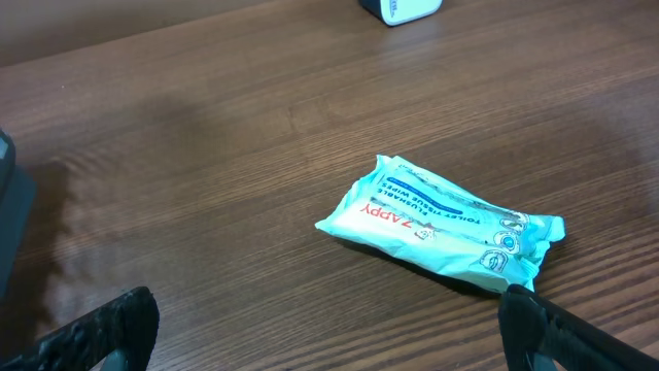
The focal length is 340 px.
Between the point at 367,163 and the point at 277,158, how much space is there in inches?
3.02

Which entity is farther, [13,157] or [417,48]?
[417,48]

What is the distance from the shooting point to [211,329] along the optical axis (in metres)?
0.198

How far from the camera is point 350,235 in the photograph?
19.9 centimetres

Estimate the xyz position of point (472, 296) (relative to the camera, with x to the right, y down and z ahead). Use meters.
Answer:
(0.082, 0.064, 0.194)

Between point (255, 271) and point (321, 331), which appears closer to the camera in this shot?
point (321, 331)

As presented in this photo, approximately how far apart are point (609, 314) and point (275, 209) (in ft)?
0.695

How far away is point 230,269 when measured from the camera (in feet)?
0.730

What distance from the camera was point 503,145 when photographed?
0.267m

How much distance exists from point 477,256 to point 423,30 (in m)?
0.324

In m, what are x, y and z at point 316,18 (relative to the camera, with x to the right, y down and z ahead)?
(-0.020, -0.230, 0.456)

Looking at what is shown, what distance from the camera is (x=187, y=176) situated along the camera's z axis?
0.284m

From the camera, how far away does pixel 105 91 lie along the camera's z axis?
394mm

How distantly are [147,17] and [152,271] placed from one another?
425 millimetres

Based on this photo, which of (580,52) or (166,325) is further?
(580,52)

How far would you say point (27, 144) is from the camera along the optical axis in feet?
1.122

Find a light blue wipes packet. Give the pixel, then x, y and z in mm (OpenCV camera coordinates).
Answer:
(443,224), at (63, 21, 187)

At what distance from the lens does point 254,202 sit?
25.7cm
